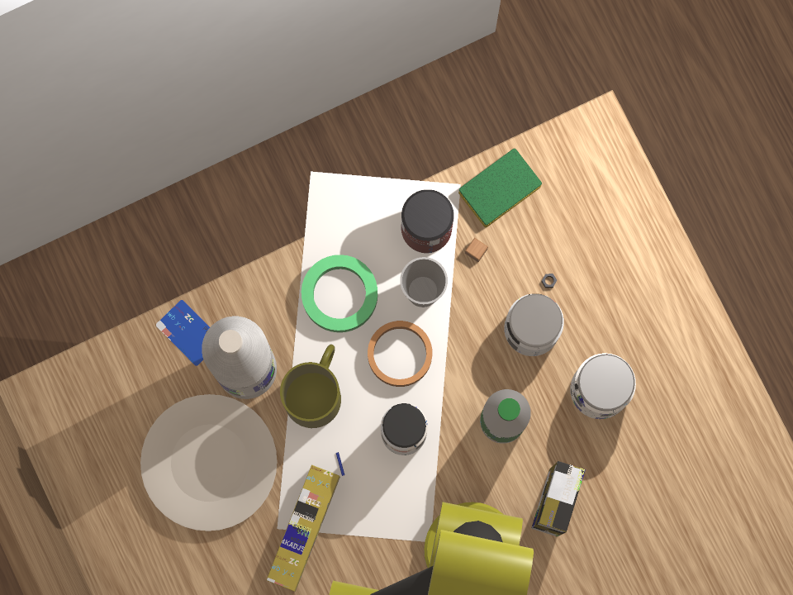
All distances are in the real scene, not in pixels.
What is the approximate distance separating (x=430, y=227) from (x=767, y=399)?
0.550 metres

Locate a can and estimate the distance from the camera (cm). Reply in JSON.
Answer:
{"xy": [427, 221], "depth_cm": 301.6}

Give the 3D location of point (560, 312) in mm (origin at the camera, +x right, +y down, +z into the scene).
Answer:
(230, 21, 3012)

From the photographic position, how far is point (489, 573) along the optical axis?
2.477 metres

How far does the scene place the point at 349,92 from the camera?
152.95 inches

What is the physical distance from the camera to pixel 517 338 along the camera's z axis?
118.43 inches

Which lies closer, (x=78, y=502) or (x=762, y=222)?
(x=78, y=502)

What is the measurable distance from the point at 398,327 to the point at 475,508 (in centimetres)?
28.3

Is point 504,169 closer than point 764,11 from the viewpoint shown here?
Yes

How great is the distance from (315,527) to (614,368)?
47.6 centimetres

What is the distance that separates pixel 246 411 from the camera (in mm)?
3071

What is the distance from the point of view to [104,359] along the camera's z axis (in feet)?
10.163

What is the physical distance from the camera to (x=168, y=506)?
10.013 feet

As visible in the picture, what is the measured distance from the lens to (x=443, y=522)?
287.5 centimetres

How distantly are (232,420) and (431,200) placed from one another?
1.398 feet

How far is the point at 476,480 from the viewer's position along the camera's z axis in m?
3.073

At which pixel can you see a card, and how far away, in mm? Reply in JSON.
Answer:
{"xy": [185, 330], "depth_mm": 3103}

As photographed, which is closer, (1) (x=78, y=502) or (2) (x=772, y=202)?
(1) (x=78, y=502)

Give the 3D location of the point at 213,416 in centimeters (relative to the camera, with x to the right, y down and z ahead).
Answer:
(-26.2, 17.1, 307.7)
